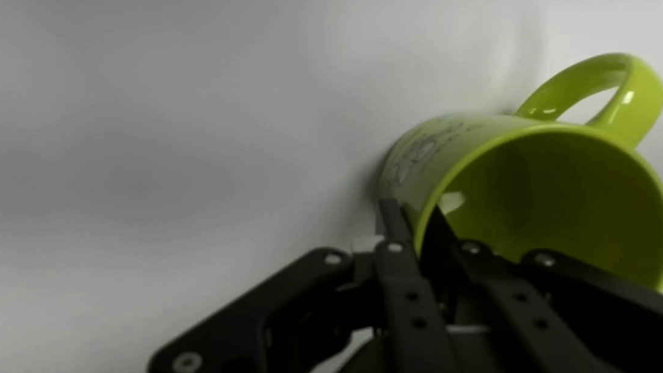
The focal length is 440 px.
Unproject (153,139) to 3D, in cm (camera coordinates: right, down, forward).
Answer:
(-9.0, -2.4, 22.3)

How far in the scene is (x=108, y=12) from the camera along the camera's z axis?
0.665 feet

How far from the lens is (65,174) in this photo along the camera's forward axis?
227mm

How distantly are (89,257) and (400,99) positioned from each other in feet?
0.614

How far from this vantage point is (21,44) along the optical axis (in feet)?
0.673

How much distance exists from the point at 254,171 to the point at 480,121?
11.8 cm

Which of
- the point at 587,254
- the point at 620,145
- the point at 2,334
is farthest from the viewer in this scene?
the point at 2,334

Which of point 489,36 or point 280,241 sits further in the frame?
point 280,241

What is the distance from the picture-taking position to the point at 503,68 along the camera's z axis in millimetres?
222

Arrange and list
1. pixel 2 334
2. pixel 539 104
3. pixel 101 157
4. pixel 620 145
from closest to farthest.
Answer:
pixel 620 145, pixel 539 104, pixel 101 157, pixel 2 334

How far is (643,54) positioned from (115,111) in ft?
0.870

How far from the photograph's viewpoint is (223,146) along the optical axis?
0.227 m

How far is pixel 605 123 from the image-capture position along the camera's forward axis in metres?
0.157

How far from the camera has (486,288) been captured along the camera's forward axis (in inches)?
4.02

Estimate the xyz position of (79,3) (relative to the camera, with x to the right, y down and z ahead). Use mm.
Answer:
(-115, -83, 201)

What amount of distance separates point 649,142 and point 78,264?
12.47 inches

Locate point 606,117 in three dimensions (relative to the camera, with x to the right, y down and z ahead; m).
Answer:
(0.097, -0.024, 0.157)

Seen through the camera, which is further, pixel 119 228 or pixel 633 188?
pixel 119 228

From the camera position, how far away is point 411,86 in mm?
222

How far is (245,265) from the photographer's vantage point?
0.250m

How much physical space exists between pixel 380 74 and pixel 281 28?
0.174ft

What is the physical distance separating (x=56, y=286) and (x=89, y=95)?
111mm
